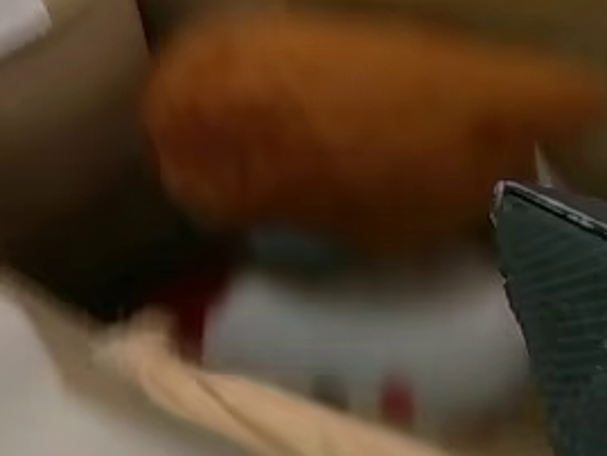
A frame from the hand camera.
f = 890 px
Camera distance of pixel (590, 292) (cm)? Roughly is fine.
9cm
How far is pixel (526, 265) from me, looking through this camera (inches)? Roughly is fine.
4in
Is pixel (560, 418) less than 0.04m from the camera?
no
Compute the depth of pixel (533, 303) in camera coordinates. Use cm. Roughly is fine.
10cm
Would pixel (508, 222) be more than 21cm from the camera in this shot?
no
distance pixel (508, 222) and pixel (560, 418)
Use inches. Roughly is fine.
1in
